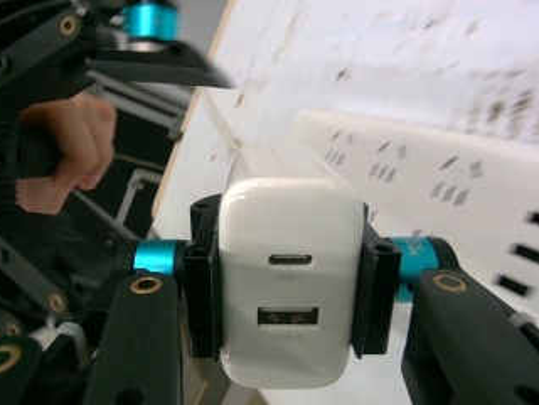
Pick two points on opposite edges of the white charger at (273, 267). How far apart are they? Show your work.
Real span: about 3.0 cm
Edge pixels: (221, 261), (357, 277)
Apparent span = sqrt((357 - 221)^2 + (277 - 261)^2) = 137 px
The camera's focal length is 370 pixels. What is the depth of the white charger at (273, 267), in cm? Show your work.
Distance from the camera = focal length * real span / apparent span = 370 * 3.0 / 137 = 8.1 cm
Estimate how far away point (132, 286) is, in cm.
7.1
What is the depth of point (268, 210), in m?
0.077
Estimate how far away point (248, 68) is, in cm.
45.3
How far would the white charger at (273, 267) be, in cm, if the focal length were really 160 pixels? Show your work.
Distance from the camera = focal length * real span / apparent span = 160 * 3.0 / 137 = 3.5 cm
